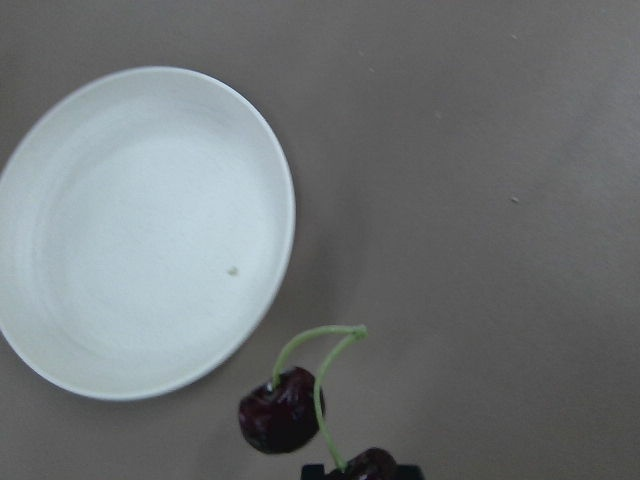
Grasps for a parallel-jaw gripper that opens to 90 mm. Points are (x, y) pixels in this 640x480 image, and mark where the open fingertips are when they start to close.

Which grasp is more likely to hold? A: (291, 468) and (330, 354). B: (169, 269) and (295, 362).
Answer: A

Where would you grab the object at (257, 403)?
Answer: [[273, 349], [322, 466]]

